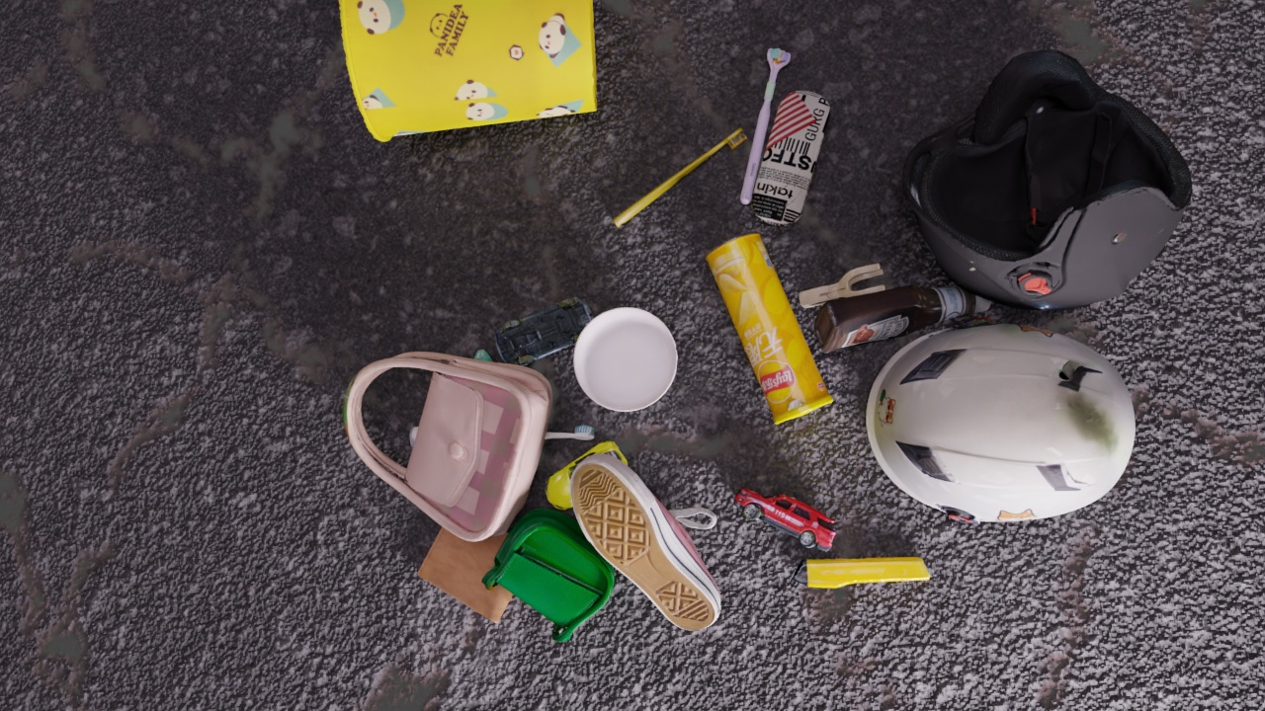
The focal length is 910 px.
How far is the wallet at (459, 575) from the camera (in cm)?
107.5
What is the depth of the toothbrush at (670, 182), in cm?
108.9
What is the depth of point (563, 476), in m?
1.048
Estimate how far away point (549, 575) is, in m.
0.999
